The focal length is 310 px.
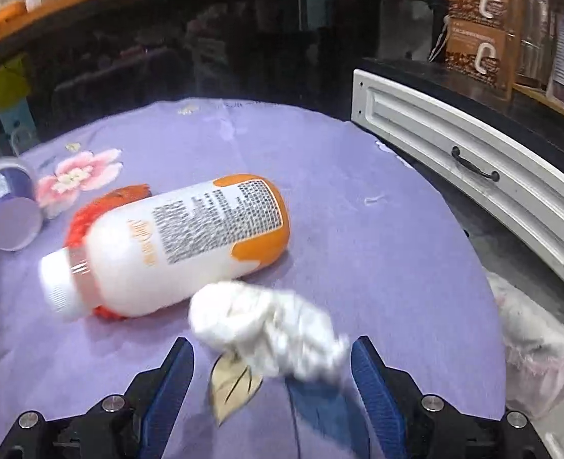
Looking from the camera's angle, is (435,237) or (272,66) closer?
(435,237)

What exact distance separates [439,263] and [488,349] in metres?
0.07

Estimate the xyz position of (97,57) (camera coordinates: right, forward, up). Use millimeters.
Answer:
(-914, 1194, 905)

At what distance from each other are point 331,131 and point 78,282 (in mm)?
318

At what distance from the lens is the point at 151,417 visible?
0.07 metres

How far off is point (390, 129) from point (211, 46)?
1.48 meters

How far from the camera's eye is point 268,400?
0.14 meters

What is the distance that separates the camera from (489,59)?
56.5 centimetres

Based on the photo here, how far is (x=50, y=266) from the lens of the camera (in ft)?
0.40

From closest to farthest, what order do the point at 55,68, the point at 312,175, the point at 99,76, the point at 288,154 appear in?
the point at 312,175 → the point at 288,154 → the point at 55,68 → the point at 99,76

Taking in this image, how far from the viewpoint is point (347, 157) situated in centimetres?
31.1

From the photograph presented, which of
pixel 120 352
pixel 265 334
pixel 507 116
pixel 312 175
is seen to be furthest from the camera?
pixel 507 116

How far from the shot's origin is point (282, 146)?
1.103 feet

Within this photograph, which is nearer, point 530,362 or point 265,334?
point 265,334

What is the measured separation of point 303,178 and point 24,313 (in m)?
0.27

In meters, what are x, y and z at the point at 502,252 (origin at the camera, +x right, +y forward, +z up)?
(0.485, 0.556, -0.036)

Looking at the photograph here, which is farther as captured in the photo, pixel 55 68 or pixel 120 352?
pixel 55 68

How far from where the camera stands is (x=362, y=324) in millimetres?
167

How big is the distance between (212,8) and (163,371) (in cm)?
204.8

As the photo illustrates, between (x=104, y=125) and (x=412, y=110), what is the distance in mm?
606

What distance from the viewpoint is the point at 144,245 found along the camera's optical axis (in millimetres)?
138

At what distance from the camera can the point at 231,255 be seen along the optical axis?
6.23 inches

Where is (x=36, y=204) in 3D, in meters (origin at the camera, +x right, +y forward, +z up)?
(-0.238, 0.233, 0.032)
